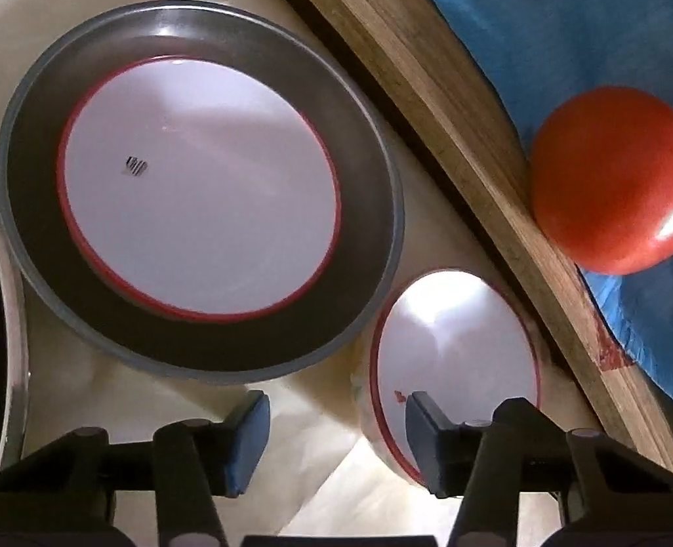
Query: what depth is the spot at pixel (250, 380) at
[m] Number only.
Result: 0.119
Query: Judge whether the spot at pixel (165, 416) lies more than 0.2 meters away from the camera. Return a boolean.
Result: False
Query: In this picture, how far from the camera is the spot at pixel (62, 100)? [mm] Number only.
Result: 117
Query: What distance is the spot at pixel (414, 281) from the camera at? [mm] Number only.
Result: 175
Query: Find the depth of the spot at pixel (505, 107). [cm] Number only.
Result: 18.3
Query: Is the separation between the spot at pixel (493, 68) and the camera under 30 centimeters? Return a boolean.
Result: True
